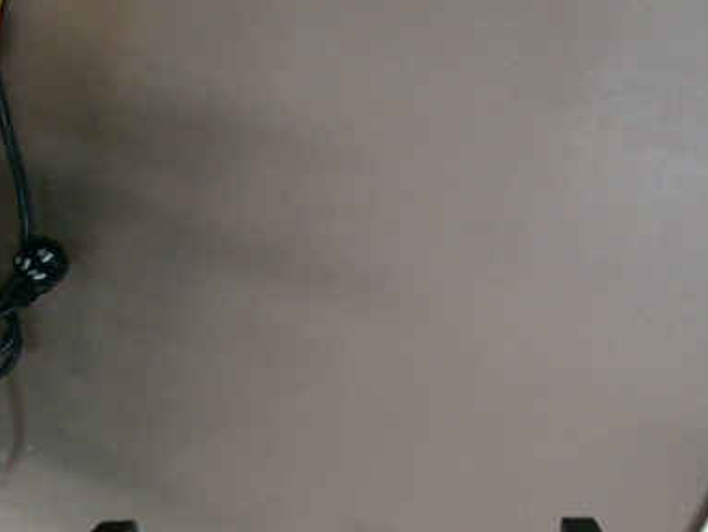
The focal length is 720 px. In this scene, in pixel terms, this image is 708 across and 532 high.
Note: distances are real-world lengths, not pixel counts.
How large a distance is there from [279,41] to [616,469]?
1.297 ft

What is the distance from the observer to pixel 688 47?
18.12 inches

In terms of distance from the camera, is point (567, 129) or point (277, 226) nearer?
point (567, 129)

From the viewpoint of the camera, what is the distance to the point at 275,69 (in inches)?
19.99

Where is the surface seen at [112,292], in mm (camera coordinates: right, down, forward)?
(-179, 20, 562)

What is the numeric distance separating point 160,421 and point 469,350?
0.808 feet

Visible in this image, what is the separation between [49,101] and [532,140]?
34.3 cm

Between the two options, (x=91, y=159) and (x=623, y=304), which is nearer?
(x=623, y=304)

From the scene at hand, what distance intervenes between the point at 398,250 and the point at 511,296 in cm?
8.8

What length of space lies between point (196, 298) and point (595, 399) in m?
0.305

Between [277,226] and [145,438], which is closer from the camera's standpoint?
[277,226]

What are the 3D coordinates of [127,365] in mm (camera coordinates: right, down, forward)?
(-172, 76, 573)

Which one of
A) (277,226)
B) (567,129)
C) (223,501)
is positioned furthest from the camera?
(223,501)

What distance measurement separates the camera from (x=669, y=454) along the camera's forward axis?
515 mm

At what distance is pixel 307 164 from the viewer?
1.694 ft

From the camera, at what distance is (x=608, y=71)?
0.472 meters

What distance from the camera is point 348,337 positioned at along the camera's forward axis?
1.761ft

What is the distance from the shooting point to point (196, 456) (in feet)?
1.896

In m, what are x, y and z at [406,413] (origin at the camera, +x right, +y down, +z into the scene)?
(0.040, 0.111, 0.542)

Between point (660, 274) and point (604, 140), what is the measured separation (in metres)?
0.103

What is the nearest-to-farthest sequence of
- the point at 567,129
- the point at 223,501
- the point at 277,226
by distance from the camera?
the point at 567,129 → the point at 277,226 → the point at 223,501

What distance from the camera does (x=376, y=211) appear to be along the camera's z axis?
0.515m

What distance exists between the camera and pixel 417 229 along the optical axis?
0.513 metres
